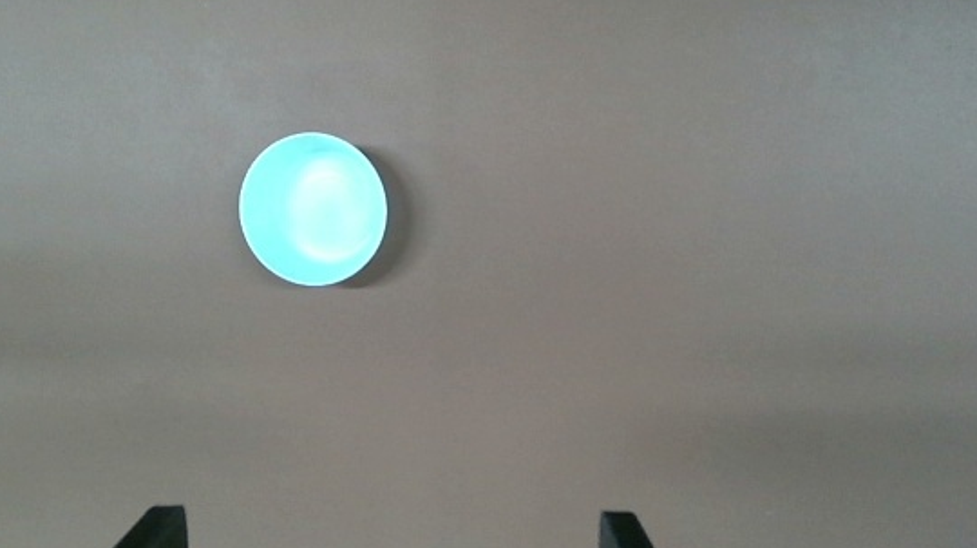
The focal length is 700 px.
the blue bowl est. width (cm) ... 11.8
